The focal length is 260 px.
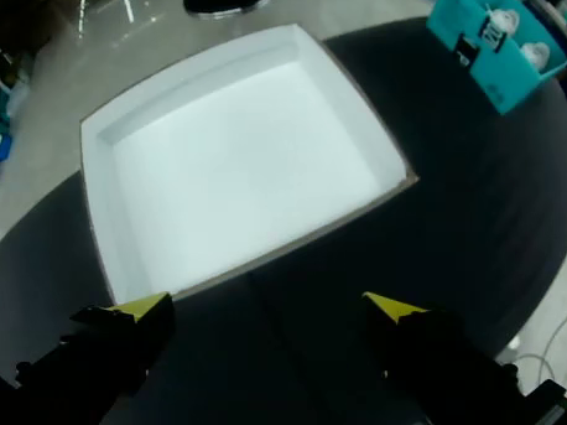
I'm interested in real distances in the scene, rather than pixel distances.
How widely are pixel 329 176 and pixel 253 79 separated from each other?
0.214 m

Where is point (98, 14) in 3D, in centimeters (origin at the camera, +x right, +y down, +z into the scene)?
(-104.3, -112.1, 87.5)

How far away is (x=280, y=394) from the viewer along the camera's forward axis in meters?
0.317

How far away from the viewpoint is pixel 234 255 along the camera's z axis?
35.7cm

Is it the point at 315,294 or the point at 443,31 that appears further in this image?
the point at 443,31

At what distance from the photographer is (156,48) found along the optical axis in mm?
764

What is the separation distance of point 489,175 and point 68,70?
160.2 centimetres

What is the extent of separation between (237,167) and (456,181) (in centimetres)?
36.4

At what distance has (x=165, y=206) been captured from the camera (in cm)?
36.9

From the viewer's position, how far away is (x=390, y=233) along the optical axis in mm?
359

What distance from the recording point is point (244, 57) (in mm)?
354

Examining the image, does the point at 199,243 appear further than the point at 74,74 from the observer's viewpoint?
No

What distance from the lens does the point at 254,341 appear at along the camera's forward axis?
0.333 m

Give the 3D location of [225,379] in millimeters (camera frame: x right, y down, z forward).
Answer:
(-80, 247, 321)

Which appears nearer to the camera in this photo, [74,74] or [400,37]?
[400,37]

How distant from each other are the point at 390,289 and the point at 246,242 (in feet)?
0.713

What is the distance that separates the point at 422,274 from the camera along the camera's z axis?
34.7 cm

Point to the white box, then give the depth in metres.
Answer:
[243, 141], 0.387 metres
